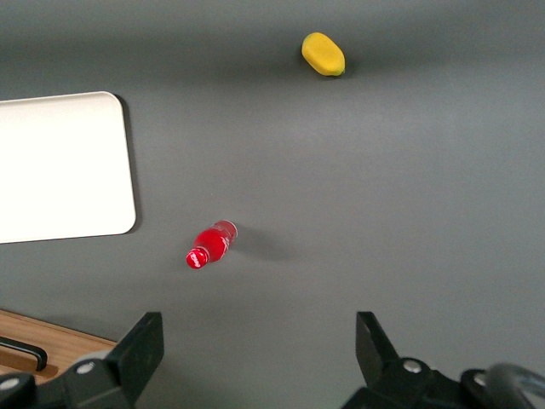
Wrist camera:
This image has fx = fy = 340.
[request] Calculate the distance from pixel (420, 106) to pixel (269, 290). Use mm.
[reply] It's about 423 millimeters.
[request] What is the distance between the camera and pixel (163, 246), in mm?
[reply] Its depth is about 633 millimeters.
[request] How far does pixel (197, 112) sit from pixel (392, 67), in mm?
[reply] Straight line: 345 millimeters.
[request] How far are pixel (163, 246) and pixel (478, 215) from each other, in mm?
[reply] Estimated: 573 millimeters.
[request] In this picture, how far from the camera is pixel (197, 112), in mm?
[reply] 602 millimeters or so.
[request] Find out if pixel (423, 186) is farther than 250 millimeters from the camera
[reply] Yes
